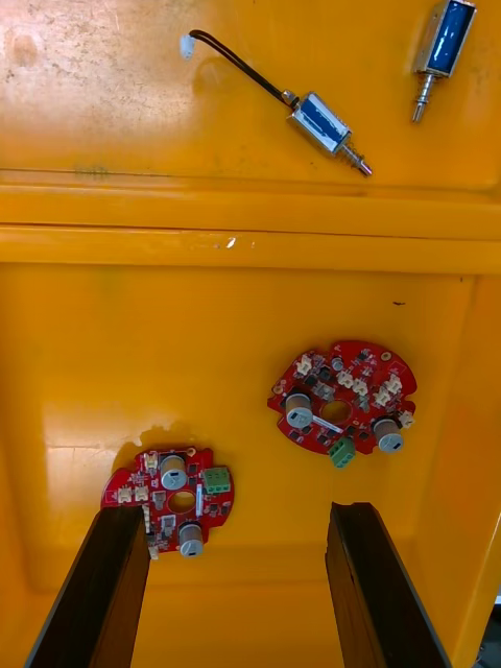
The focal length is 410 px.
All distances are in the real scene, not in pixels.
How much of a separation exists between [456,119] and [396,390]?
0.16 meters

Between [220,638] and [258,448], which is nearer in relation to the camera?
[258,448]

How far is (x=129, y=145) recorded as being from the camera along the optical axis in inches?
8.44

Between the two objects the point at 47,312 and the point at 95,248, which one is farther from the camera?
the point at 47,312

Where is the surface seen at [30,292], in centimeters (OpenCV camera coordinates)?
(-12.2, -1.8, 23.7)

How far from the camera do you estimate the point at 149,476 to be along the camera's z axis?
10.54 inches

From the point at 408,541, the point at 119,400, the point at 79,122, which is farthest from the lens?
the point at 408,541

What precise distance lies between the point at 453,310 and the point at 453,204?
10.7cm

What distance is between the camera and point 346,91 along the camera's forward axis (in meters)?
0.21

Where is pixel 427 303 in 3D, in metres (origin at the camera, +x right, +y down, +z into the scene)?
(0.117, -0.013, 0.255)

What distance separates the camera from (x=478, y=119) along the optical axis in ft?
0.72

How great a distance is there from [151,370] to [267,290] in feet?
0.29

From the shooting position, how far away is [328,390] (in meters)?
0.26

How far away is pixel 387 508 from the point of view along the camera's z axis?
0.31 m

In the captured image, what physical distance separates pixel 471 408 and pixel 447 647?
0.17 metres

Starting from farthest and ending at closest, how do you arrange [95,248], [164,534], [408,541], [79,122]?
[408,541]
[164,534]
[79,122]
[95,248]

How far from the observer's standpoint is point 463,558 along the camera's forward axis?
0.860 feet

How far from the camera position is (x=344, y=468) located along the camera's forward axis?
0.29m

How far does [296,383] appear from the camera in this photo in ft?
0.85

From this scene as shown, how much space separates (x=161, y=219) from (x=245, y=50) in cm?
10.7

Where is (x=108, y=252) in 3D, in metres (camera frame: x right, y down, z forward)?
(-0.055, -0.030, 0.170)

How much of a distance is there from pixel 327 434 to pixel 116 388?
14.3cm

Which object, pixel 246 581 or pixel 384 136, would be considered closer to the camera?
pixel 384 136
